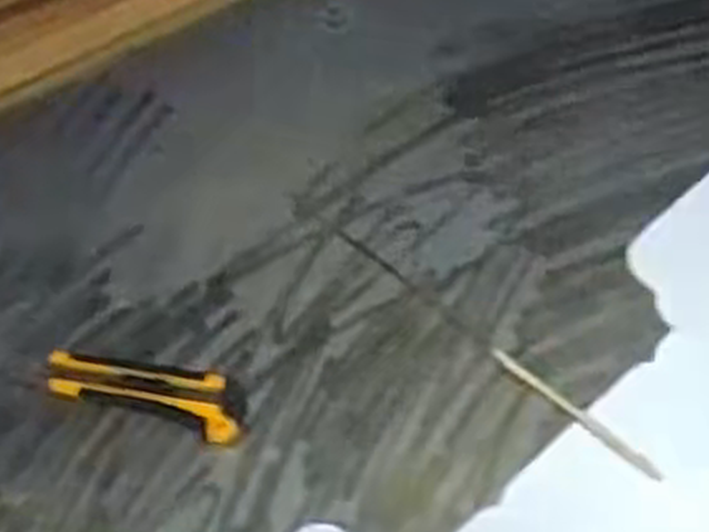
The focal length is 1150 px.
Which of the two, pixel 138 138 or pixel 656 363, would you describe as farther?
pixel 138 138

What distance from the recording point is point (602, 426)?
73.0 centimetres

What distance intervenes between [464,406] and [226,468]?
16.1 centimetres

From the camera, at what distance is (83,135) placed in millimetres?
899

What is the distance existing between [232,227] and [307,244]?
0.191 ft

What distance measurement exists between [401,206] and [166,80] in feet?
0.733

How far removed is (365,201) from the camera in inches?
33.06

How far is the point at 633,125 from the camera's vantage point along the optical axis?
0.868 m

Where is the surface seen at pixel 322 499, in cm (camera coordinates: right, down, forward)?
(-2.1, 15.0, 73.6)

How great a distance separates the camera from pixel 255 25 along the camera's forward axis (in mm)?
918

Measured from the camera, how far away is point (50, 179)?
882mm

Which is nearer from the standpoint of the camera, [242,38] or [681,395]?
[681,395]

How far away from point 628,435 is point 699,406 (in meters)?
0.054

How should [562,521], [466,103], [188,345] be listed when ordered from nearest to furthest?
[562,521] → [188,345] → [466,103]

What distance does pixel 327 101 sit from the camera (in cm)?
88.1

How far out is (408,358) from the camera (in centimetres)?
77.7

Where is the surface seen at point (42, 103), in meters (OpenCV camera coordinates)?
(-0.245, -0.127, 0.920)

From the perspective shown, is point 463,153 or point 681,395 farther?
point 463,153

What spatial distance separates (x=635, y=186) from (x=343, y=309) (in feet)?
0.762

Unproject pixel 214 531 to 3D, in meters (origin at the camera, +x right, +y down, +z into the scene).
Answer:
(-0.088, 0.167, 0.727)

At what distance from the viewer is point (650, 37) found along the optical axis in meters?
0.915

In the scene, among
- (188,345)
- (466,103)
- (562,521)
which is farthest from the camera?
(466,103)

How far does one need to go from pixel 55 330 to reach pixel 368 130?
270 millimetres
